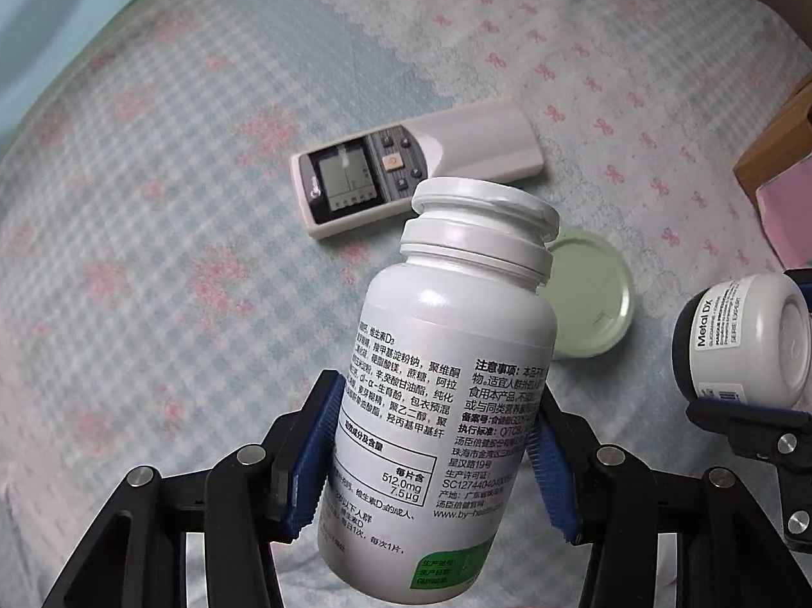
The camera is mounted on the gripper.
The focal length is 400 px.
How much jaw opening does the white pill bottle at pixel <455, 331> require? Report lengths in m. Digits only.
0.045
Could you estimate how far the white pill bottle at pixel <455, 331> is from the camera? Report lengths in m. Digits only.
0.078
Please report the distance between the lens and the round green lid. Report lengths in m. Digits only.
0.201
